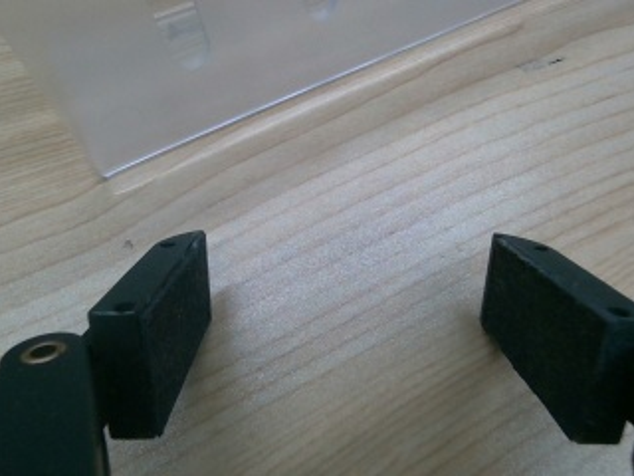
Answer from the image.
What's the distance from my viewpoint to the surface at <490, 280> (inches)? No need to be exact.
~4 in
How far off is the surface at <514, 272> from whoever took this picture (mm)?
~93 mm
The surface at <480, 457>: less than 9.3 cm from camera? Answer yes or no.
No
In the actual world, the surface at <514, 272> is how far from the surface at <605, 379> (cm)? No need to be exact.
~3 cm
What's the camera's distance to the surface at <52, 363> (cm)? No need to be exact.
~6 cm
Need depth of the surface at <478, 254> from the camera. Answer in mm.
~153 mm
